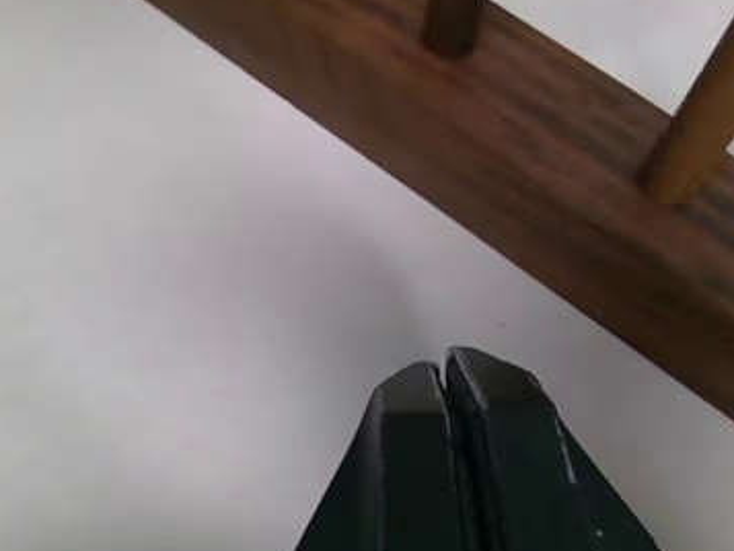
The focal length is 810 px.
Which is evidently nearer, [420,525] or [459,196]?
[420,525]

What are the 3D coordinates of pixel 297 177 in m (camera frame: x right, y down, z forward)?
(-0.011, -0.015, 0.131)

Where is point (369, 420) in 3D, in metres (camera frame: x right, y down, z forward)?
(0.000, 0.014, 0.078)

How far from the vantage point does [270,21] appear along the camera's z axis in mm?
129

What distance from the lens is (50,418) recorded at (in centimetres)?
10.9

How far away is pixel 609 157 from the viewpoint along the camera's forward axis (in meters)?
0.11

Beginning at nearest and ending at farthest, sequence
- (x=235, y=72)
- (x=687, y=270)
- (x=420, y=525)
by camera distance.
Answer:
(x=420, y=525) → (x=687, y=270) → (x=235, y=72)

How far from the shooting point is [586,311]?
120mm

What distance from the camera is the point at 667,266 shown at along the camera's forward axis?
10.4 centimetres

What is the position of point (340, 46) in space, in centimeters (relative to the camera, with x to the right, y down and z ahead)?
(-0.4, -3.3, 12.2)

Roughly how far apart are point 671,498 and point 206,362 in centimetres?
6.7

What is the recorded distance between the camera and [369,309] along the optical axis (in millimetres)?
121

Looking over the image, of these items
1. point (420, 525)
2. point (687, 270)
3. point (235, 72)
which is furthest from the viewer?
point (235, 72)

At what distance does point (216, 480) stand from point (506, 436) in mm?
50

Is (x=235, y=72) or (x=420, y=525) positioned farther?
(x=235, y=72)

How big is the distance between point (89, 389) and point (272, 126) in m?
0.05

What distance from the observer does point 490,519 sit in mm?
64

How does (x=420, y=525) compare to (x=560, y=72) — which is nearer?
(x=420, y=525)

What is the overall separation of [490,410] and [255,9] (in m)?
0.08

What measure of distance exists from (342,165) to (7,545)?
7.4cm

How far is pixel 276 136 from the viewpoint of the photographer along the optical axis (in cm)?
13.4

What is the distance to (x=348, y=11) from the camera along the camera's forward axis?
12.4 cm

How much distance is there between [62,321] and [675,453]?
0.09m
